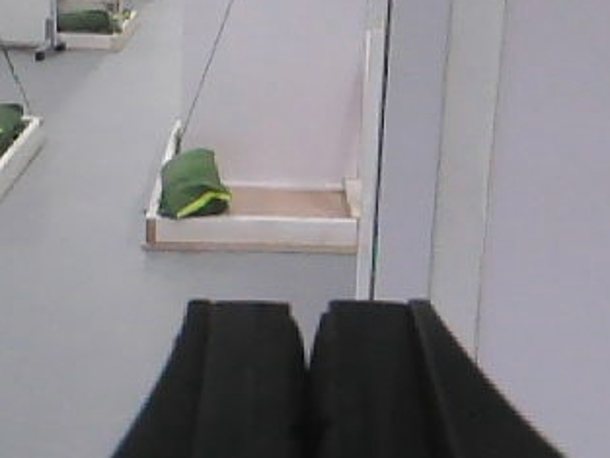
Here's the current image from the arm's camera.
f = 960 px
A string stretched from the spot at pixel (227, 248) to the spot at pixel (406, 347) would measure 110 inches.
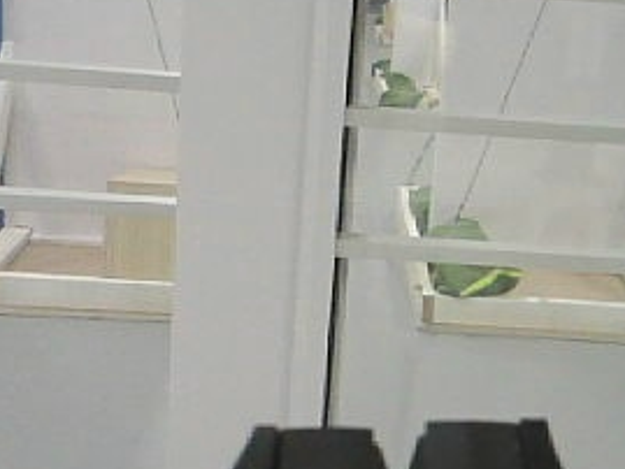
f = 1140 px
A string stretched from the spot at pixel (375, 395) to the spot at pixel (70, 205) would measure 7 inches.
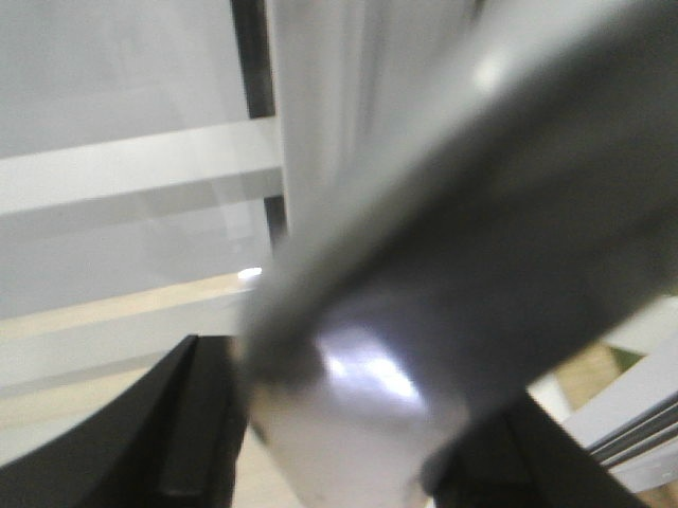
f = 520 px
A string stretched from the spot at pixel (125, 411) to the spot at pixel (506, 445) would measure 2 inches.
